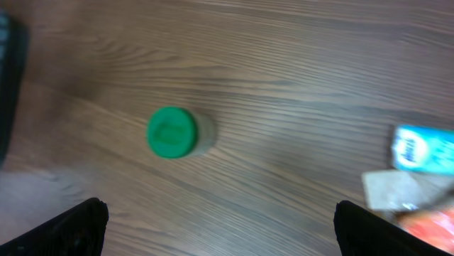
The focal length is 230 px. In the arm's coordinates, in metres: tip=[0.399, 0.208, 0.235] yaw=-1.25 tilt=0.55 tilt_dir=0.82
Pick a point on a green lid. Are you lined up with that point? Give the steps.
Green lid: at (172, 135)
Going straight down, the gripper lands at: (273, 159)
Offset right in the image ≈ -0.115 m
Offset up in the image ≈ 0.033 m
Image right, in the arm's axes = (cos(yaw), sin(yaw)) = (cos(-1.25), sin(-1.25)) = (0.315, -0.949)
Image up, in the arm's axes = (-sin(yaw), cos(yaw)) = (0.949, 0.315)
Move = offset right × image right + offset up × image up = -0.115 × (0.315, -0.949) + 0.033 × (0.949, 0.315) = (-0.005, 0.120) m
New position = tip + move = (0.399, 0.208) + (-0.005, 0.120) = (0.394, 0.328) m
Distance to move = √((-0.005)² + 0.120²) = 0.120 m
Lined up (within 0.02 m)? 0.120 ≥ 0.02, so no
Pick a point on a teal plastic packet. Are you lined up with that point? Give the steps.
Teal plastic packet: at (423, 144)
Going straight down, the gripper lands at: (273, 159)
Offset right in the image ≈ 0.164 m
Offset up in the image ≈ 0.025 m
Image right, in the arm's axes = (cos(yaw), sin(yaw)) = (cos(-1.25), sin(-1.25)) = (0.315, -0.949)
Image up, in the arm's axes = (-sin(yaw), cos(yaw)) = (0.949, 0.315)
Move = offset right × image right + offset up × image up = 0.164 × (0.315, -0.949) + 0.025 × (0.949, 0.315) = (0.075, -0.148) m
New position = tip + move = (0.399, 0.208) + (0.075, -0.148) = (0.474, 0.060) m
Distance to move = √(0.075² + (-0.148)²) = 0.166 m
Lined up (within 0.02 m)? 0.166 ≥ 0.02, so no
